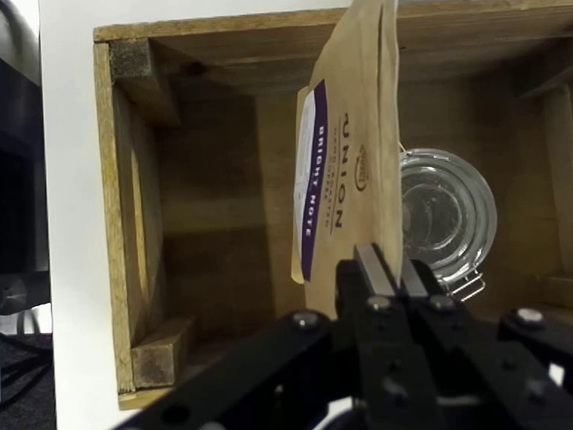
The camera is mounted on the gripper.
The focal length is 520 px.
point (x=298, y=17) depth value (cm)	30.5
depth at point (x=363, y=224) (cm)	18.1
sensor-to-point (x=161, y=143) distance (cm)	43.1
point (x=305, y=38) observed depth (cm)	32.5
